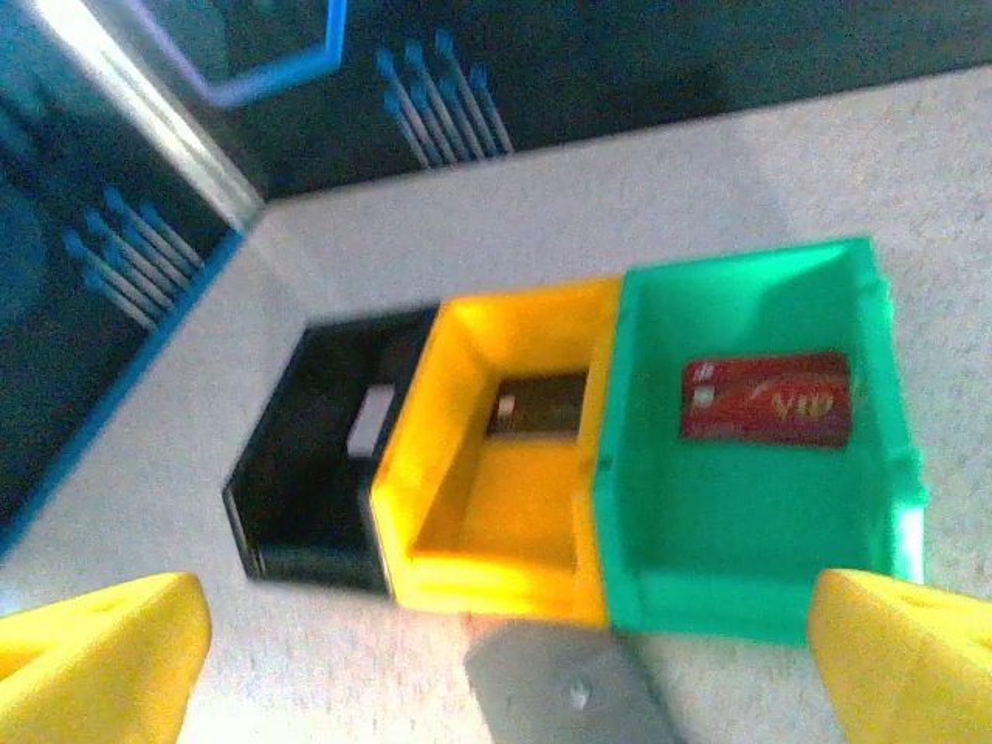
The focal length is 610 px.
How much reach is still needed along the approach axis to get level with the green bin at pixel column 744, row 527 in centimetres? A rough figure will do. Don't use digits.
Seventeen centimetres.

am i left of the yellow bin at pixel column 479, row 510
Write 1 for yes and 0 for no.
0

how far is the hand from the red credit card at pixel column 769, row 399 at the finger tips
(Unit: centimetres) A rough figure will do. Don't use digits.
Twenty-eight centimetres.

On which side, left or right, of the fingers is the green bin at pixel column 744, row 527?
Right.

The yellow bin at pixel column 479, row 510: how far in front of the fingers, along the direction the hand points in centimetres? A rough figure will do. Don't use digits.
Twenty-three centimetres.

